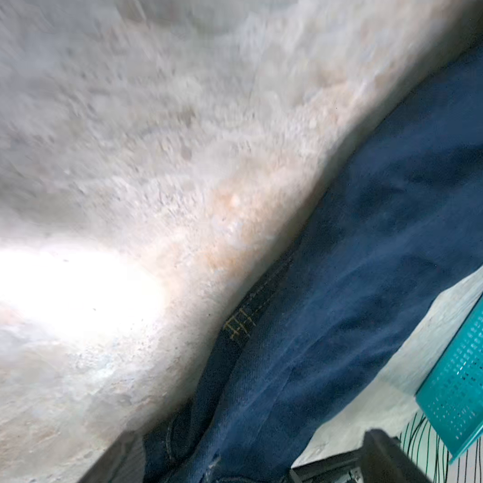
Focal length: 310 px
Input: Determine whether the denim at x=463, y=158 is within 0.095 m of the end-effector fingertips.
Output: nope
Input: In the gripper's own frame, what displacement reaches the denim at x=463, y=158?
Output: right 0.130 m, up 0.057 m, forward 0.135 m
